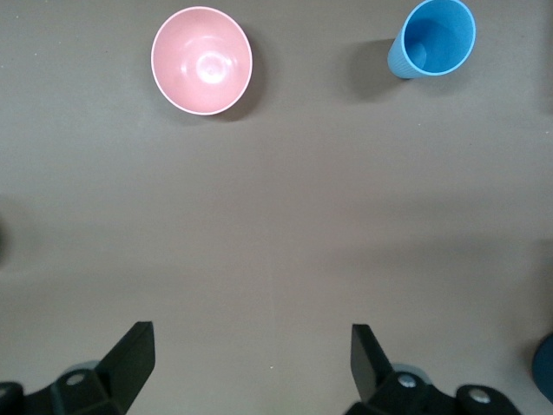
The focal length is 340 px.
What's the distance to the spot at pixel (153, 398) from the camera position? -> about 61.7 cm
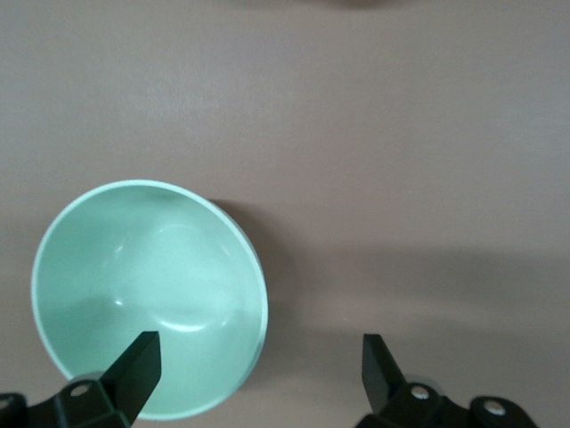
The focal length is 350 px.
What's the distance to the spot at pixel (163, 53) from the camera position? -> about 22.5 cm
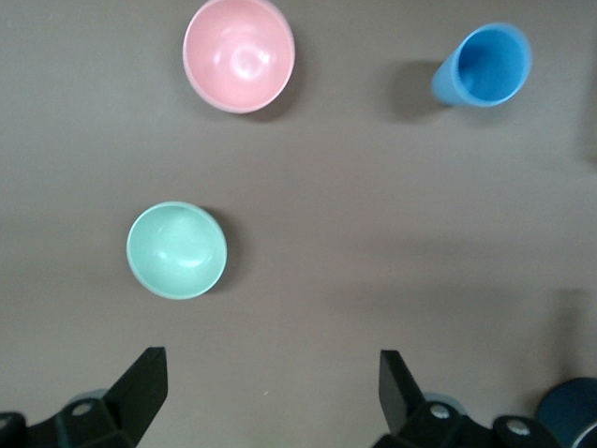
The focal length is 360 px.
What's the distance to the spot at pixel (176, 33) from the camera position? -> about 48.9 cm
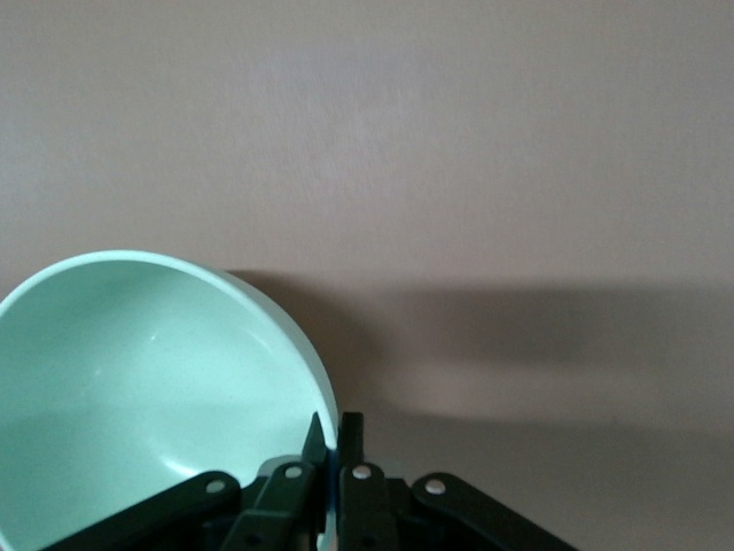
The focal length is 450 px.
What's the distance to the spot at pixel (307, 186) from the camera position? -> about 18.4 cm
